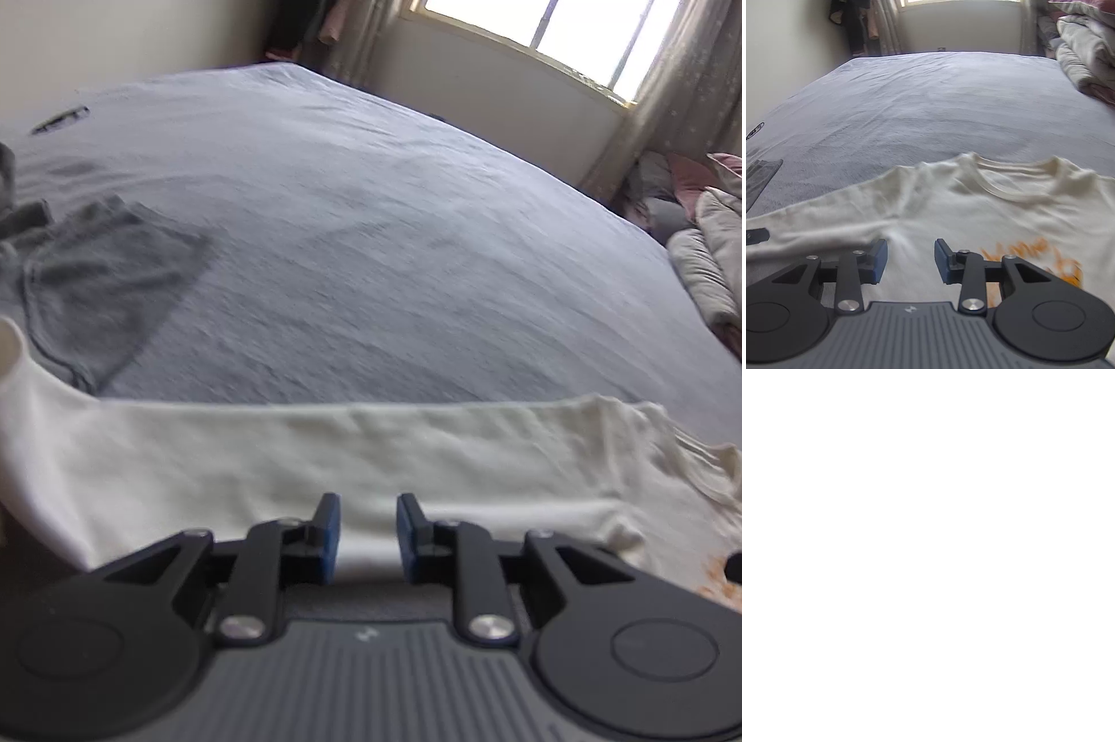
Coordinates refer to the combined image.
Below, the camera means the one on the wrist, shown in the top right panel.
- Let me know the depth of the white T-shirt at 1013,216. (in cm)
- 24.9 centimetres.
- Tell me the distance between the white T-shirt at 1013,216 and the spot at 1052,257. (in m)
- 0.073 metres.
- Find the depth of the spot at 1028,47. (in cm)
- 167.1 centimetres.
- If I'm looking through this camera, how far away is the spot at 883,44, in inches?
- 77.1 inches.
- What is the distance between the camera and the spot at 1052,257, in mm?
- 200 millimetres.
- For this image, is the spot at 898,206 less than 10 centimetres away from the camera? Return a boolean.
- False
